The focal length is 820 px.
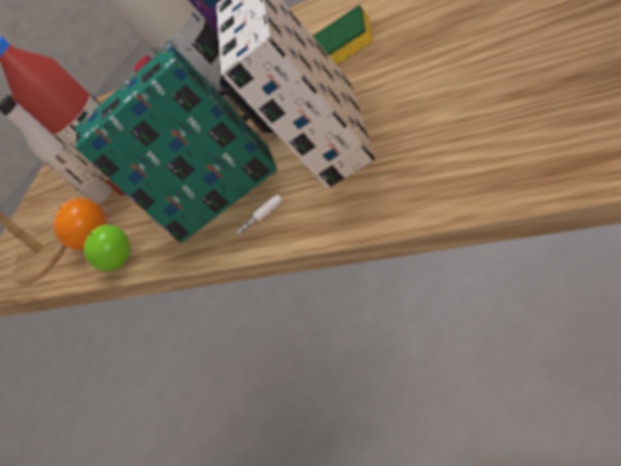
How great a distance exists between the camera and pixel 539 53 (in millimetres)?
904

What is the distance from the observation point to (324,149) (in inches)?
36.97

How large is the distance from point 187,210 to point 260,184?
101mm

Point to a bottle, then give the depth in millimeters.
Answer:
[55,152], 1270 millimeters

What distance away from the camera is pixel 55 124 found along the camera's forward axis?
3.928 ft

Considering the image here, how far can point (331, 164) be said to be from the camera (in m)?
0.953

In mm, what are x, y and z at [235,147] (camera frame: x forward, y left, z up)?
(1033, 94, 107)

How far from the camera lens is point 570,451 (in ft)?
5.259

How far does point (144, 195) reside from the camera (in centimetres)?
104.2

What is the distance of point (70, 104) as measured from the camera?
119.0 centimetres

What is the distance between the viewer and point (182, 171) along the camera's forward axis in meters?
1.034

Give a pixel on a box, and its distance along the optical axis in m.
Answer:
(174, 146), 1.012 m

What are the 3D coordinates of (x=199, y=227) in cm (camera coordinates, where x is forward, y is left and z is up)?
(108.8, 14.8, 0.8)

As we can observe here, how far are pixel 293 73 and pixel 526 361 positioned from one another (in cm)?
108.9

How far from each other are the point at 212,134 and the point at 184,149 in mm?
40

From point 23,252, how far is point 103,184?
0.200 meters
